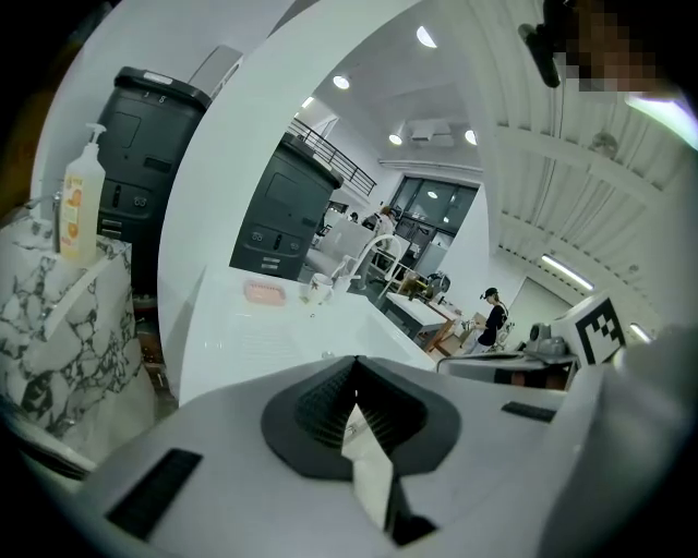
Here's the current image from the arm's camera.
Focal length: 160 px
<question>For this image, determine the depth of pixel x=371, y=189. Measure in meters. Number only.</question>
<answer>6.973</answer>
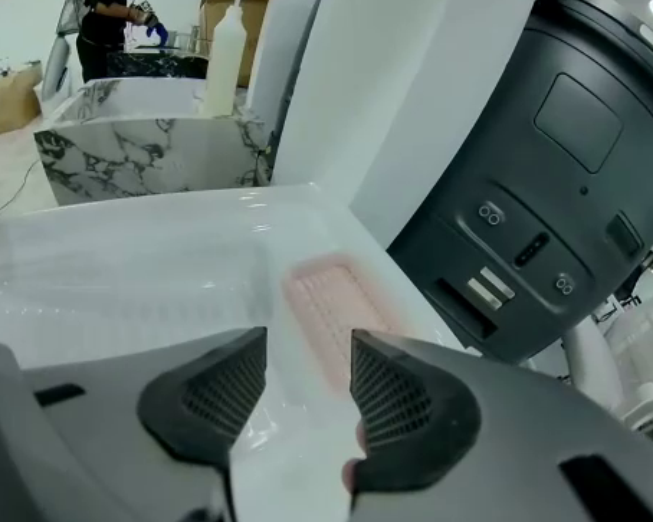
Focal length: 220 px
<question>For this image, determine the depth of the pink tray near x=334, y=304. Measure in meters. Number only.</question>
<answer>0.210</answer>
